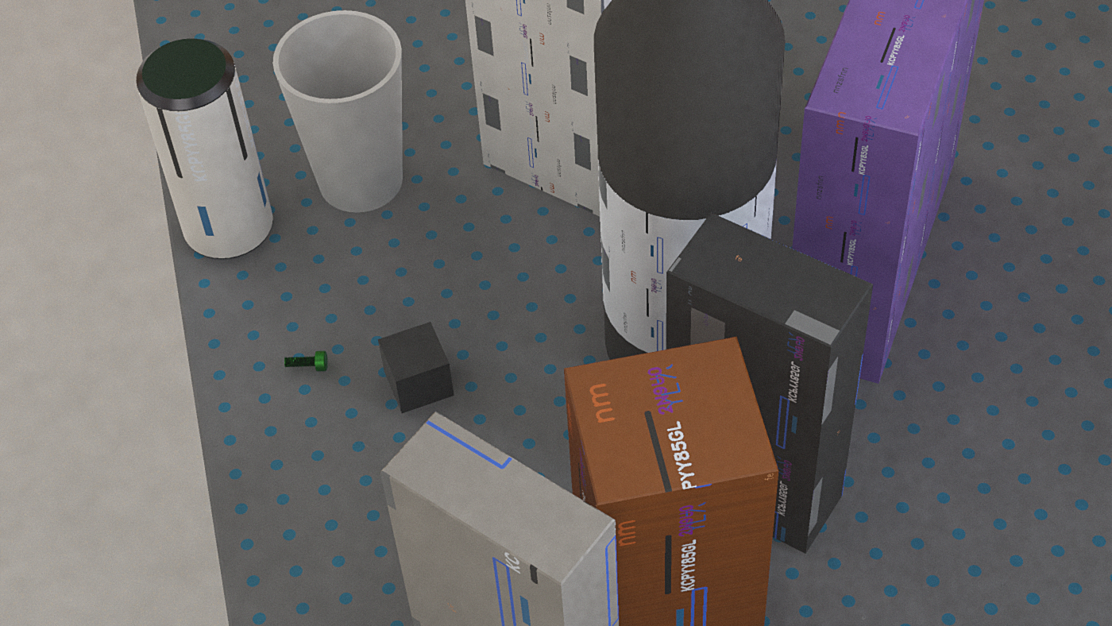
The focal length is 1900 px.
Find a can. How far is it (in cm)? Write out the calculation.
Pixel: (206, 147)
Edges: (160, 163), (252, 134)
Apparent span = √((252 - 160)² + (163 - 134)²) = 96 px
True span ≈ 5.2 cm
Depth = focal length × true span / apparent span = 1900 × 5.2 / 96 = 102.9 cm
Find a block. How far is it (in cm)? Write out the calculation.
Pixel: (416, 367)
Edges: (404, 330), (429, 404)
Apparent span = √((429 - 404)² + (404 - 330)²) = 78 px
True span ≈ 4.3 cm
Depth = focal length × true span / apparent span = 1900 × 4.3 / 78 = 104.7 cm
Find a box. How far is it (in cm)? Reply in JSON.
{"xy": [883, 148], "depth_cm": 89.2}
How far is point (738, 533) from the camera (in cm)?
82.2
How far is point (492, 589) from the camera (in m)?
0.811
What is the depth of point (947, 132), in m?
1.028
